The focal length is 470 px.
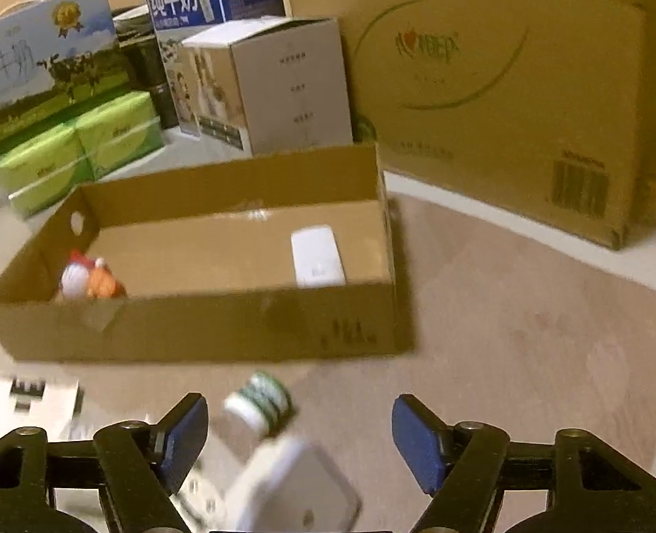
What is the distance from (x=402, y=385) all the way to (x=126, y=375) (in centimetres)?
19.8

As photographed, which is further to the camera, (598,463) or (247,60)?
(247,60)

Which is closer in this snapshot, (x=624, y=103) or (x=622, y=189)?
(x=624, y=103)

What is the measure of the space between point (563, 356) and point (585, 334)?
0.03 m

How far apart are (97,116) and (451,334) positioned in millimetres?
575

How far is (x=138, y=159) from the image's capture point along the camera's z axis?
26.49 inches

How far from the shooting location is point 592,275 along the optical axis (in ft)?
1.13

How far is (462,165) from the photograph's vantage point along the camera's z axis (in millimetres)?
448

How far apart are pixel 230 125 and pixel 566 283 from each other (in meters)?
0.35

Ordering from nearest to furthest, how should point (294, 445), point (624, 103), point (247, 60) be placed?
1. point (294, 445)
2. point (624, 103)
3. point (247, 60)

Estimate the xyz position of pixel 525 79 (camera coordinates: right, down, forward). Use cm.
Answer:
(16.6, -15.7, 34.8)

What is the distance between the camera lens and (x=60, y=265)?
0.42 meters

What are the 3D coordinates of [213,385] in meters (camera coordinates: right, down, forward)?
(-0.077, 0.081, 0.307)

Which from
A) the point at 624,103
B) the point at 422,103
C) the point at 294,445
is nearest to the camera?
the point at 294,445

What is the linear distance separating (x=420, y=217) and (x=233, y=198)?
18.9 cm

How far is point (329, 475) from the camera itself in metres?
0.21

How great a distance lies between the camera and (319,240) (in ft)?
1.35

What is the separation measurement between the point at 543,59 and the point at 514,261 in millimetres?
170

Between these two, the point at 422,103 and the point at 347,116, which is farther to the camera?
the point at 347,116

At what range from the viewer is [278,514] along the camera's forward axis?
17.8 cm

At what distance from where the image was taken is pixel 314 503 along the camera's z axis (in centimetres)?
19.5

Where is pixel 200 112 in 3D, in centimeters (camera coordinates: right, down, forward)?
(-14.4, -17.8, 50.7)

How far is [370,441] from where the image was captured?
0.26 meters
